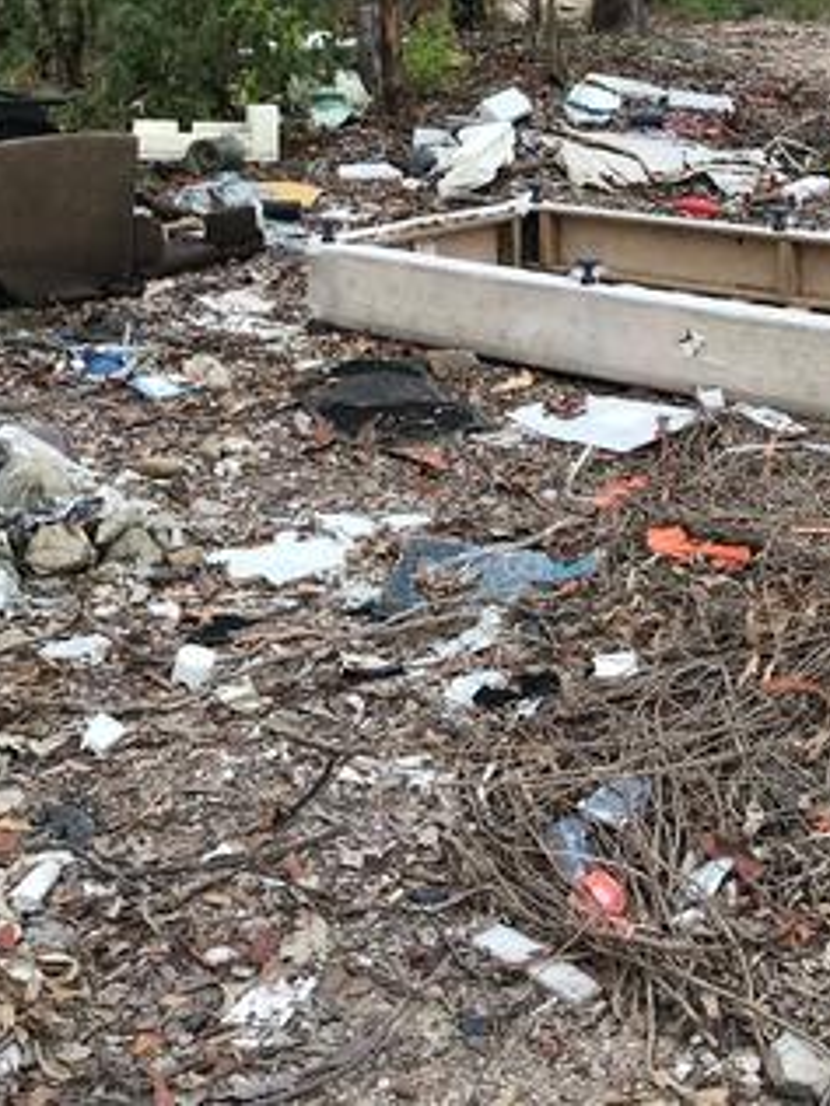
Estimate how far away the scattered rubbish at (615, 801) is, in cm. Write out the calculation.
Opposite edges: (583, 817), (653, 783)
Actual size: about 14.0 cm
Size in the image = sqrt((653 - 583)^2 + (817 - 783)^2) = 78 px
Focal length: about 1780 px
Distance = focal length * actual size / size in the image = 1780 * 14.0 / 78 = 319.5 cm
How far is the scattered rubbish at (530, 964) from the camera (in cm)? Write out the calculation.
Opposite edges: (479, 928), (593, 999)
Actual size: about 21.4 cm
Size in the image = sqrt((593 - 479)^2 + (999 - 928)^2) = 134 px
Distance = focal length * actual size / size in the image = 1780 * 21.4 / 134 = 284.3 cm
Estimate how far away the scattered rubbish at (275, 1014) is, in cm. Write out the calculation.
Opposite edges: (236, 1041), (314, 977)
Actual size: about 15.5 cm
Size in the image = sqrt((314 - 236)^2 + (1041 - 977)^2) = 101 px
Distance = focal length * actual size / size in the image = 1780 * 15.5 / 101 = 273.2 cm
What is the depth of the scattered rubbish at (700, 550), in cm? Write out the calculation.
Opposite edges: (645, 533), (751, 563)
Actual size: about 26.1 cm
Size in the image = sqrt((751 - 645)^2 + (563 - 533)^2) = 110 px
Distance = focal length * actual size / size in the image = 1780 * 26.1 / 110 = 422.3 cm
